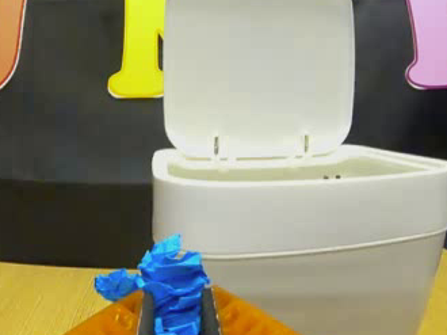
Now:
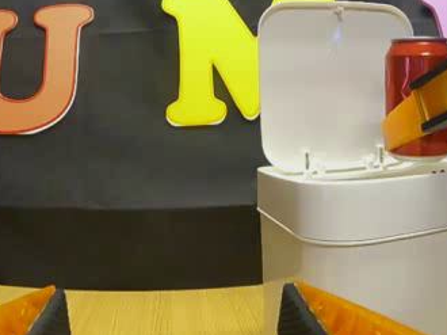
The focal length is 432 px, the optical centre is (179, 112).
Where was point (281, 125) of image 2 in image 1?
[186, 103]
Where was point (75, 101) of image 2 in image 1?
[17, 69]
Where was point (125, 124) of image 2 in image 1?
[66, 93]
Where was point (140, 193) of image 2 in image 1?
[76, 166]
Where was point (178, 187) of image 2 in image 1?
[114, 162]
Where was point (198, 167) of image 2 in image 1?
[136, 140]
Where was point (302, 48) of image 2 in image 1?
[217, 17]
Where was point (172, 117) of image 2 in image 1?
[114, 88]
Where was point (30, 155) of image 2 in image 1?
out of view
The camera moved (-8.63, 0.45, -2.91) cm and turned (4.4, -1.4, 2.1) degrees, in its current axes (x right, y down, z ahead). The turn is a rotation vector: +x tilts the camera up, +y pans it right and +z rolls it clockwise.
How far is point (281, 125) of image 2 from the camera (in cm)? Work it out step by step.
In image 1: (186, 103)
Lens distortion: small
With the camera's turn undone = (186, 103) rotated by (-4.4, 1.4, -2.1) degrees = (197, 136)
Parallax in x = 197 - 281 = -84 px
Pixels from centre = 197 - 179 = 18 px
Depth = (focal length * move right - pixels from centre * move ahead) / parallax = (432 * (-8.63) - 18 * (-2.91)) / (-84) = (-3728.16 - (-52.38)) / (-84) = -3675.78 / (-84) = 43.8 cm
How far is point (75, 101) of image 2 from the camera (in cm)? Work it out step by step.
In image 1: (17, 69)
Lens distortion: too large to triangulate
Depth by eye ≈ 77.9 cm
